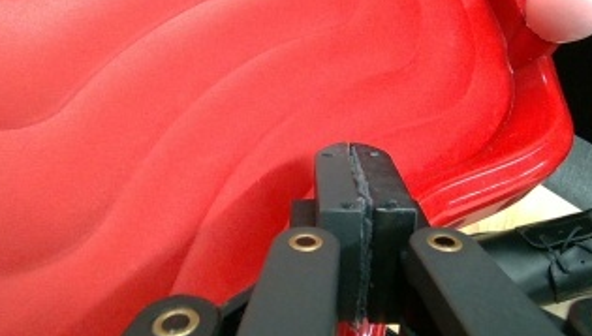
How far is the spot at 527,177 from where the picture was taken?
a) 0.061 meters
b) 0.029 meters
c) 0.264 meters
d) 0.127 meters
d
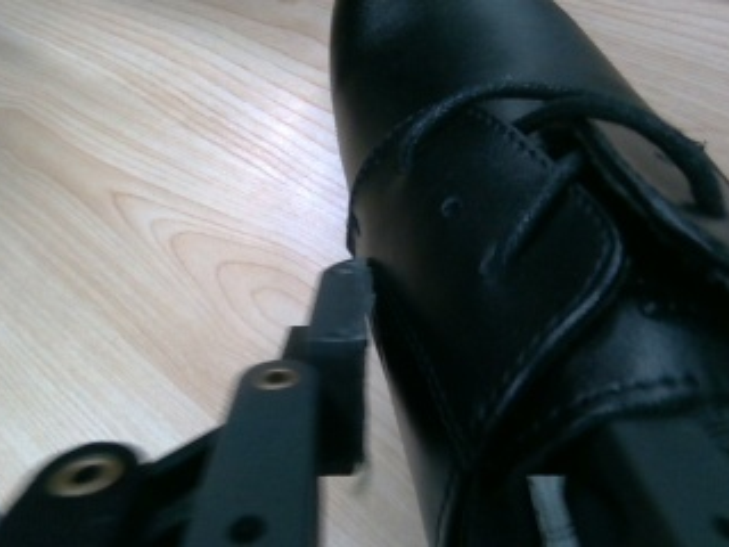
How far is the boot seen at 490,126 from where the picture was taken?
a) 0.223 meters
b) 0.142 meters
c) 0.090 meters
c
